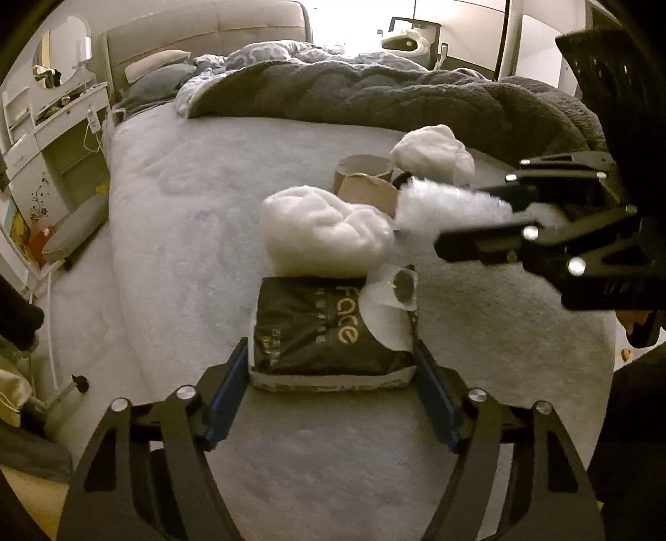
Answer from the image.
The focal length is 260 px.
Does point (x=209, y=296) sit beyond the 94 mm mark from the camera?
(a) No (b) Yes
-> (b)
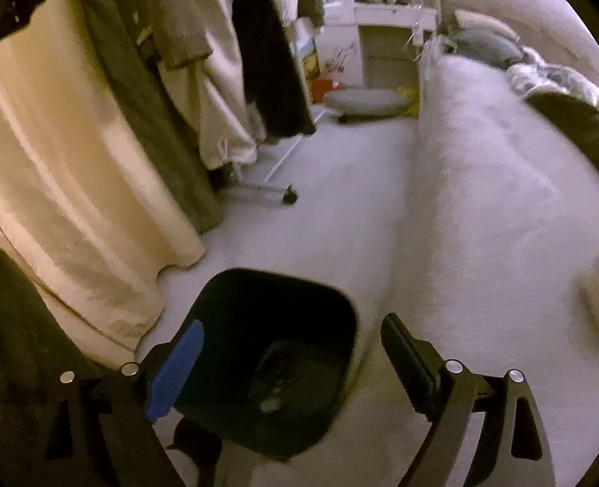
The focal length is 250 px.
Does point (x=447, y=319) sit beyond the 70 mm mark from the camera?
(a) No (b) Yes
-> (b)
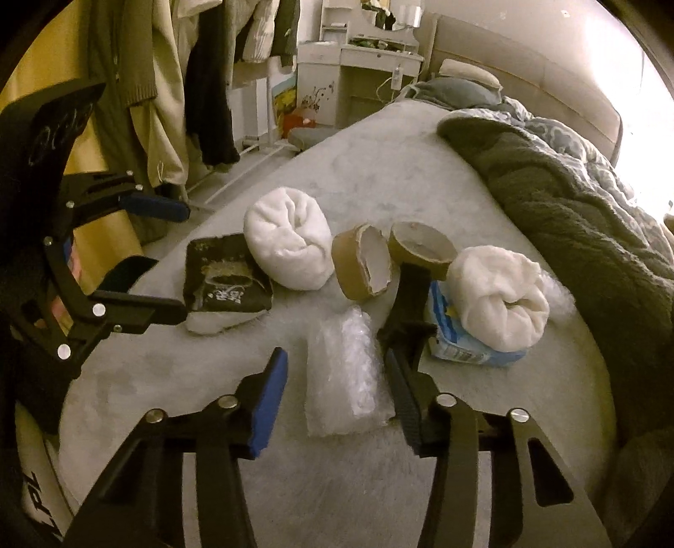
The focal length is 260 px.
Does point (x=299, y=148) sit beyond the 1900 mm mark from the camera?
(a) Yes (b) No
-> (b)
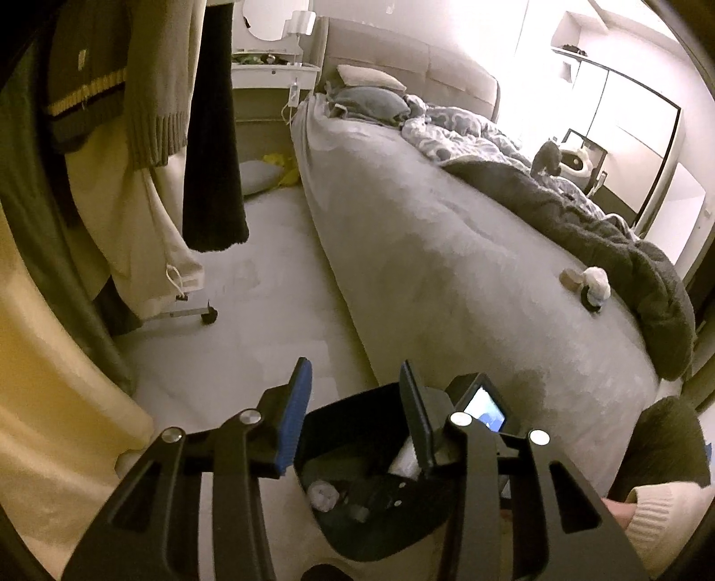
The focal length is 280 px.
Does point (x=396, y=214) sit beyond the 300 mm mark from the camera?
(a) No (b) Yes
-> (b)
